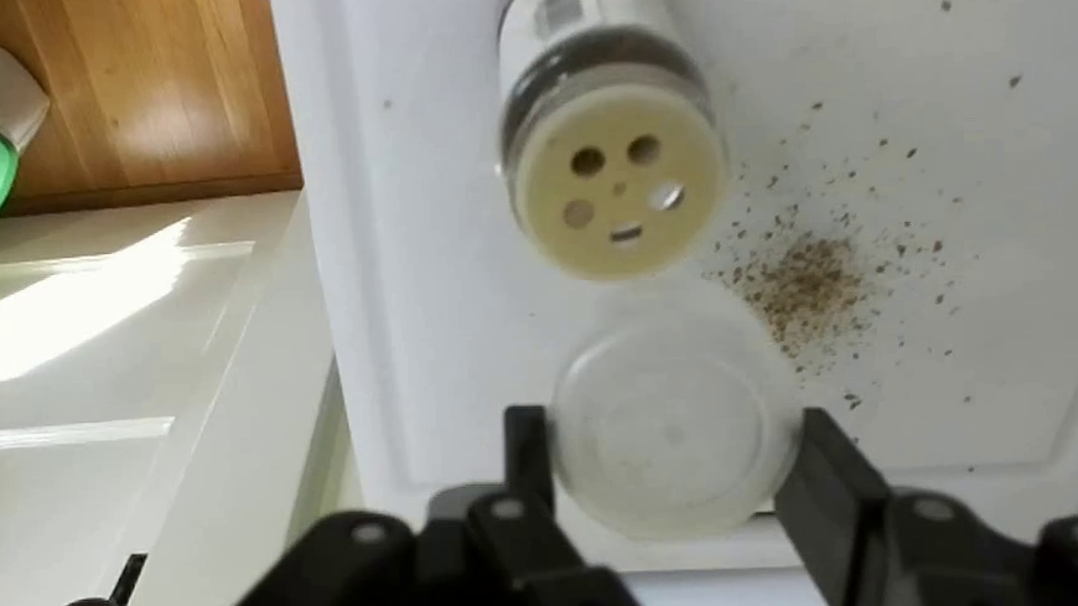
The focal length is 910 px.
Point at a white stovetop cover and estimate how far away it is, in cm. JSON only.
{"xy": [433, 332], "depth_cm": 31.6}
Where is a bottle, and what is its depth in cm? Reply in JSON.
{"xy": [612, 86], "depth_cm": 16.2}
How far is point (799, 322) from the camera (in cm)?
31.1
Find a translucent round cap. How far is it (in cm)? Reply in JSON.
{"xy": [674, 450], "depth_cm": 15.5}
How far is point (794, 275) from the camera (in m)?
0.300
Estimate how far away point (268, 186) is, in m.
1.360
